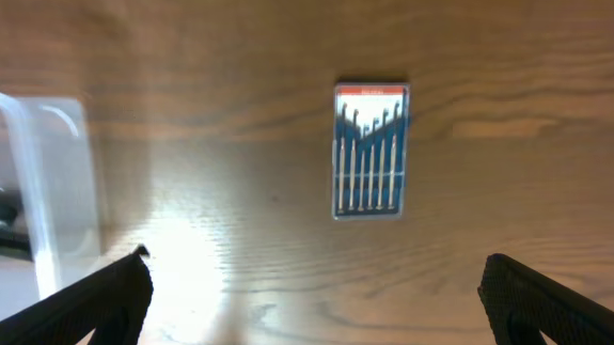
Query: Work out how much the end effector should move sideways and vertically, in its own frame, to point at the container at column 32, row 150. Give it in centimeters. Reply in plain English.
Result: To center the container at column 32, row 150 on the tool axis, the gripper moves 25.7 centimetres to the left and 5.4 centimetres down.
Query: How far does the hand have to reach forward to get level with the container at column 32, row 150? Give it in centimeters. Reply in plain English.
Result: The container at column 32, row 150 lies ahead of the gripper tips, along the gripper axis, by 21.3 centimetres.
